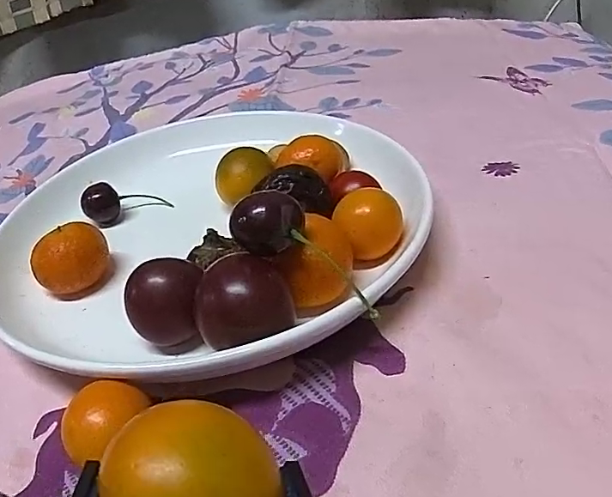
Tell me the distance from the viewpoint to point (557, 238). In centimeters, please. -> 27.0
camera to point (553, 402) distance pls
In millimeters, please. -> 190
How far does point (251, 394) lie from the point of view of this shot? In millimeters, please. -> 211
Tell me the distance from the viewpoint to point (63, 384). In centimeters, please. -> 22.5
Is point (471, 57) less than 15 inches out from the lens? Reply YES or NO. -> NO
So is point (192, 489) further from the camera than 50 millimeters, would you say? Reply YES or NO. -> YES
